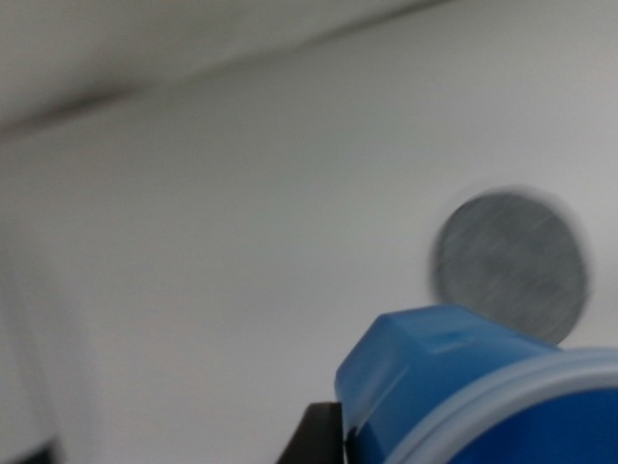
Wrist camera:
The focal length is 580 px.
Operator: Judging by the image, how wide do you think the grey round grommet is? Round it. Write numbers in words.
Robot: Eight centimetres
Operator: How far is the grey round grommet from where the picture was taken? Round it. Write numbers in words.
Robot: Thirty-one centimetres
